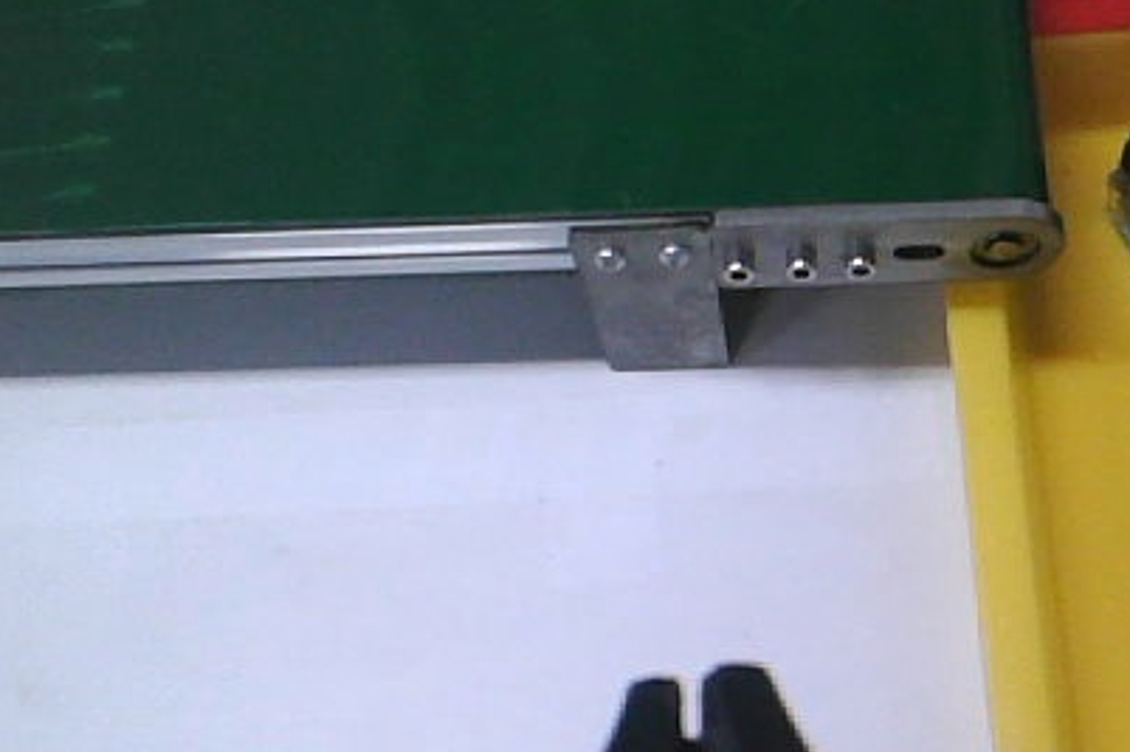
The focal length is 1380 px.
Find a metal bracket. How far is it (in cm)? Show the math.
Position in the image: (649, 274)
Endpoints: (590, 305), (716, 287)
Size in pixels = √((716 − 590)² + (305 − 287)²) = 127 px
True size ≈ 3.3 cm
Distance from the camera = focal length × true size ÷ size in pixels = 1380 × 3.3 ÷ 127 = 35.9 cm
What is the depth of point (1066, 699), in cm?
32.9
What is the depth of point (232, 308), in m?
0.409
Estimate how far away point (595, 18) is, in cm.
35.1
